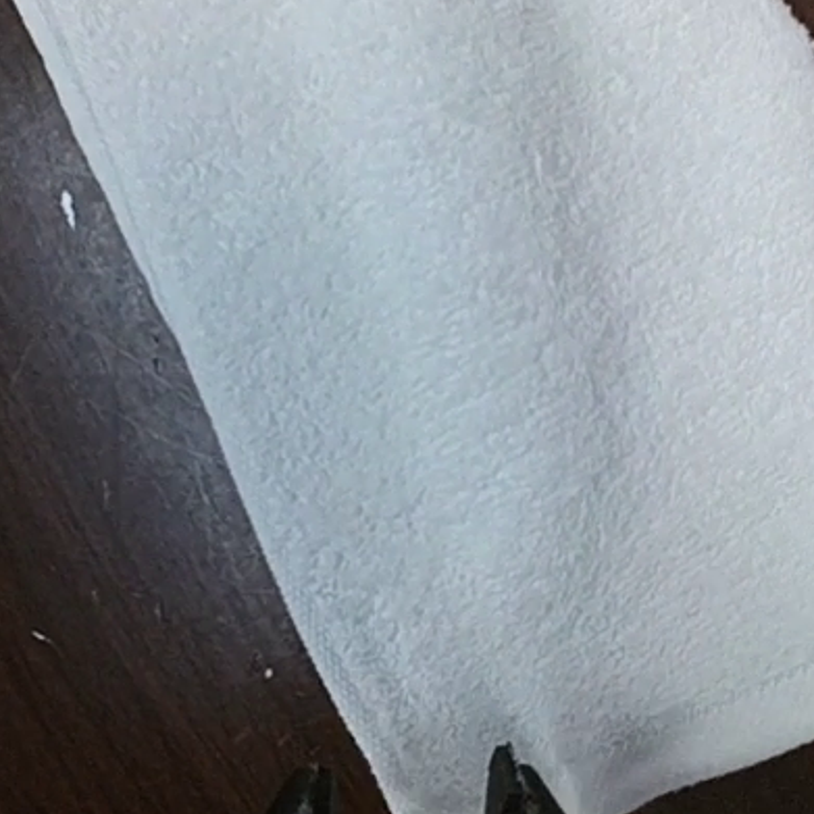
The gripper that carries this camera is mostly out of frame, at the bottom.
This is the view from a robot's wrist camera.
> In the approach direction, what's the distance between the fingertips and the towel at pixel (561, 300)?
approx. 1.8 inches
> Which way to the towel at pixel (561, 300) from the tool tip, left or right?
right
